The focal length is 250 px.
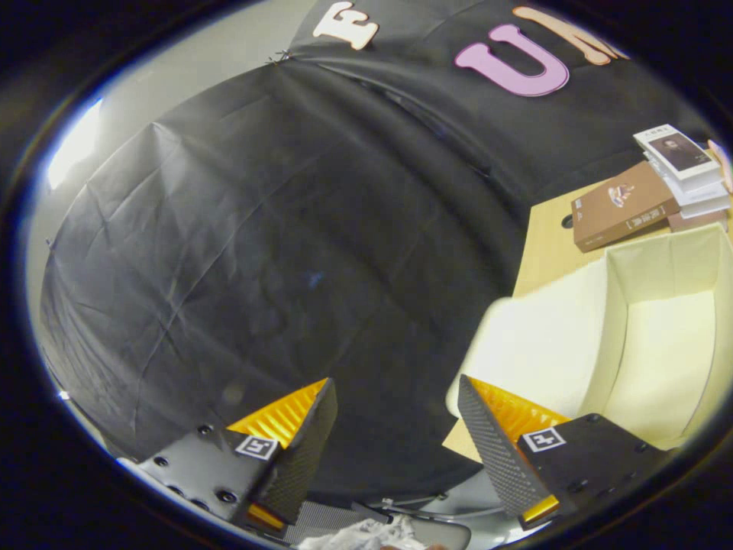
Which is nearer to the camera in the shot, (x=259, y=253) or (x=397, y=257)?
(x=259, y=253)

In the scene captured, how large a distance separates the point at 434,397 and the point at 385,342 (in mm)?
239

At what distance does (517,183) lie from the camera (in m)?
0.773

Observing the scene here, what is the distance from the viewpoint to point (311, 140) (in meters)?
0.621

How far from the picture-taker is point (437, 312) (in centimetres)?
66.8

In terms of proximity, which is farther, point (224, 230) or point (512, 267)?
point (512, 267)

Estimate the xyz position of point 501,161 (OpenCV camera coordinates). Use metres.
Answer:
(0.481, -0.495, 0.743)

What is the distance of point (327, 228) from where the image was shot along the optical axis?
23.68 inches

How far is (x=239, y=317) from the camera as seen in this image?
0.482 m

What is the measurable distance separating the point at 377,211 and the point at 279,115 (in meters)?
0.493

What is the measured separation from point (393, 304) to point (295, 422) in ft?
1.802

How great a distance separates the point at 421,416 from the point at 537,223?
0.784 meters

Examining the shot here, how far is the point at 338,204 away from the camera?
622 mm

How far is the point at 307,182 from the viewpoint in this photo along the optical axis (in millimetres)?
600

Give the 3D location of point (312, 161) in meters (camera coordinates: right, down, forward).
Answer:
(-0.156, -0.355, 0.614)

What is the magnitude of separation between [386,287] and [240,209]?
0.426m

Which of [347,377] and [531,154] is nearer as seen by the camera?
[347,377]

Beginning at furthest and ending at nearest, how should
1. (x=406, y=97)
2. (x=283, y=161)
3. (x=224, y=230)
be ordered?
(x=406, y=97), (x=283, y=161), (x=224, y=230)

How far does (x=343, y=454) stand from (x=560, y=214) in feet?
3.308

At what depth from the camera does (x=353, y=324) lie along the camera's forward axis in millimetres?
577

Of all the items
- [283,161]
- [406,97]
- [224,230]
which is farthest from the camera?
[406,97]

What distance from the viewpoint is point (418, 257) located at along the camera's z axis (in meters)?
0.681

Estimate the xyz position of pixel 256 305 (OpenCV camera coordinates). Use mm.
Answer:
(-239, 73, 503)
